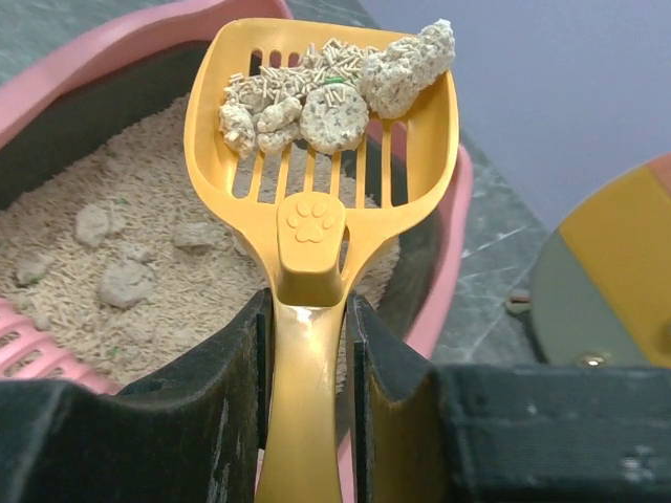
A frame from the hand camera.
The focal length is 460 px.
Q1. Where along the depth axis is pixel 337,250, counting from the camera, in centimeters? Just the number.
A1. 12.6

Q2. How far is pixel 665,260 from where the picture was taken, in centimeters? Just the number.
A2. 32.2

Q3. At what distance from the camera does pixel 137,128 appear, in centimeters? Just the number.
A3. 33.6

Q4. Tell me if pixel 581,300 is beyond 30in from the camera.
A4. No.

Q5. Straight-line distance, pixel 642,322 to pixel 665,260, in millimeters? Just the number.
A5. 49

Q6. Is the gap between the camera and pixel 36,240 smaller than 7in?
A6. No.

